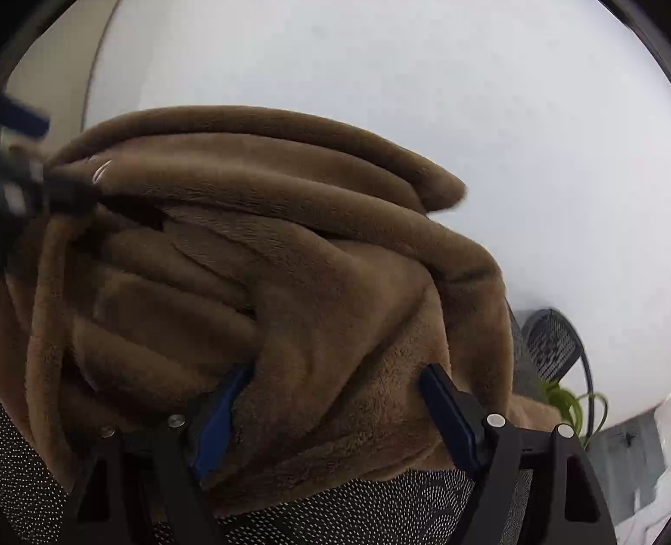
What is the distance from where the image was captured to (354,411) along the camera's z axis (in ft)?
0.30

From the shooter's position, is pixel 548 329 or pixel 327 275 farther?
pixel 548 329

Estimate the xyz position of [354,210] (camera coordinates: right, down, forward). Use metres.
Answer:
(0.008, -0.025, 0.106)

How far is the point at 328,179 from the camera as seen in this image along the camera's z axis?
123mm

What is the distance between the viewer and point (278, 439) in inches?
3.19

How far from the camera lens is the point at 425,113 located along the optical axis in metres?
0.44

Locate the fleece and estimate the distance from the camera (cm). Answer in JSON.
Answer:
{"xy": [263, 249], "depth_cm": 9.8}

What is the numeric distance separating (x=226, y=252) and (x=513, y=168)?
0.65 meters

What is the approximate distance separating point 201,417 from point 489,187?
25.97 inches

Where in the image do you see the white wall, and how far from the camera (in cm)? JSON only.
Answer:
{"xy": [375, 77], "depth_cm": 41.3}

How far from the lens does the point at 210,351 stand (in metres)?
0.09

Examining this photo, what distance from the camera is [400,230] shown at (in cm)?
11.1

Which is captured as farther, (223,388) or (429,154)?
(429,154)

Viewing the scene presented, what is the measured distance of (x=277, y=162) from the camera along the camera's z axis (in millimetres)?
115

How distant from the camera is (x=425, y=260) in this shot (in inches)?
4.57

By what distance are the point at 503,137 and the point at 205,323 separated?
0.64m

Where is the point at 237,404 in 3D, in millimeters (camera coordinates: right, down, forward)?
(-34, 46, 81)

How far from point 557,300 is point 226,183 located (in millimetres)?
916

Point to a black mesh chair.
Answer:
(551,340)

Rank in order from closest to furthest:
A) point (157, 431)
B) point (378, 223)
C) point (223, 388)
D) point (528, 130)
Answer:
point (157, 431) < point (223, 388) < point (378, 223) < point (528, 130)
